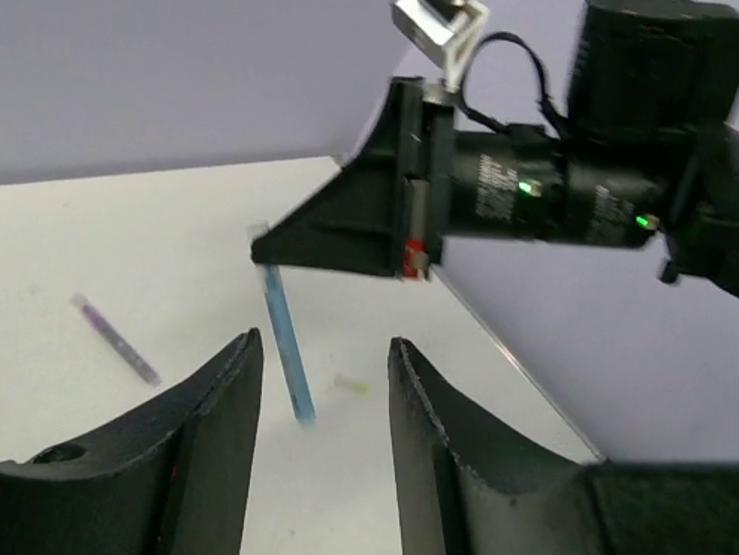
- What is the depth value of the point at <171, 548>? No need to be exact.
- 7 centimeters
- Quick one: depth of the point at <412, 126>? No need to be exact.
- 29 centimeters
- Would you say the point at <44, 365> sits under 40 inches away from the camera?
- Yes
